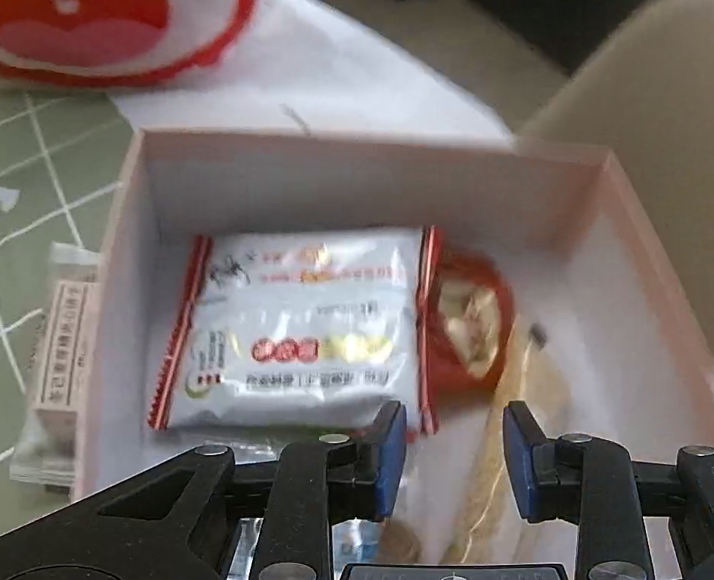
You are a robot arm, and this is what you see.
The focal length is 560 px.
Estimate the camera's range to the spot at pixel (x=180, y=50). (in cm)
Depth: 28.2 centimetres.
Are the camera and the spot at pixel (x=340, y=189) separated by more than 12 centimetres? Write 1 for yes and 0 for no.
1
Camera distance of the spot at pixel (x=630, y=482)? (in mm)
It's roughly 78 millimetres from the lens.
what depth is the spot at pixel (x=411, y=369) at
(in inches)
I'd estimate 7.3 inches.
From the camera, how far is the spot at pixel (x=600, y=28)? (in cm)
About 165.5 centimetres.
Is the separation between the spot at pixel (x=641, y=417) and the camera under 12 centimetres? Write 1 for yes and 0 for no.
0
